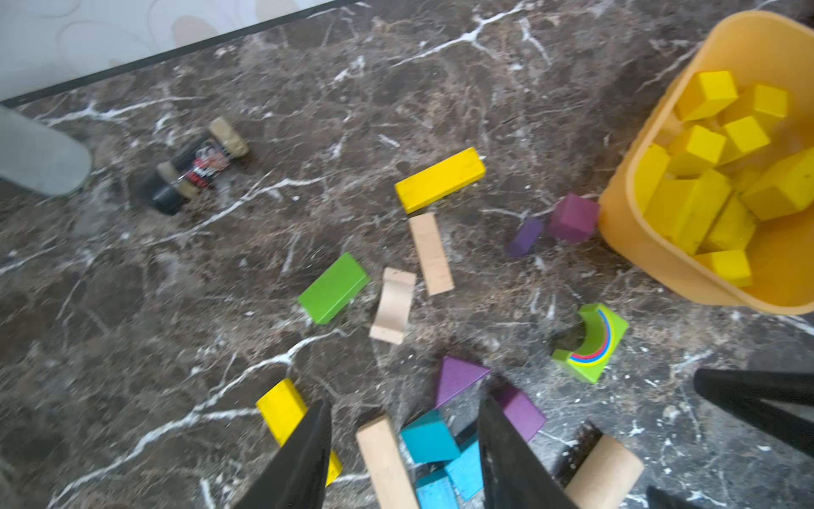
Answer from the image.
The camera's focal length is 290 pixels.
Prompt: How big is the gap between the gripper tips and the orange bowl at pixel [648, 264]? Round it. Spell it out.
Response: Twenty-seven centimetres.

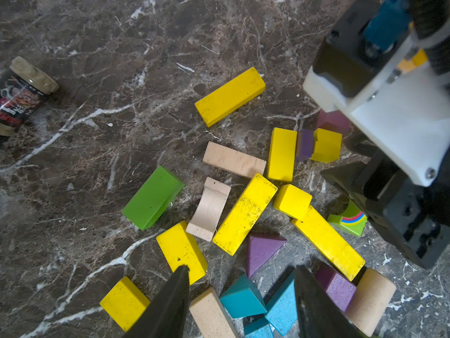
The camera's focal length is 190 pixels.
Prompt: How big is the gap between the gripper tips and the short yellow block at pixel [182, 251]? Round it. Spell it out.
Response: Twelve centimetres.

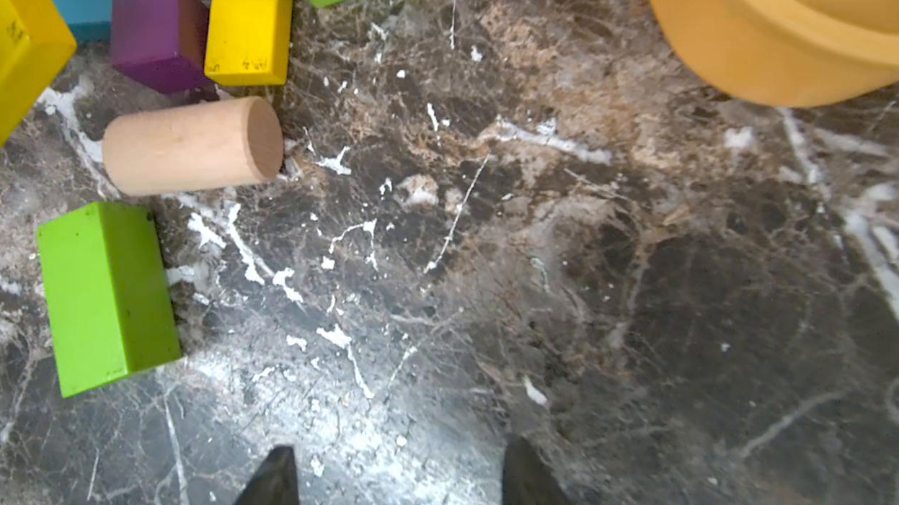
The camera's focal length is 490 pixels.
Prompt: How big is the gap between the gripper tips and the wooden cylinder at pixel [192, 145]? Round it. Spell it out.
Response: Thirteen centimetres.

